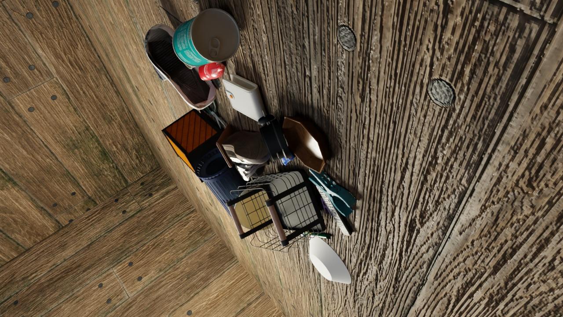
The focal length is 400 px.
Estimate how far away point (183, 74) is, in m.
1.089
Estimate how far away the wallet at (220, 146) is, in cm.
117.7
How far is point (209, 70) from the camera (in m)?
0.969
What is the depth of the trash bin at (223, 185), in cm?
129.9
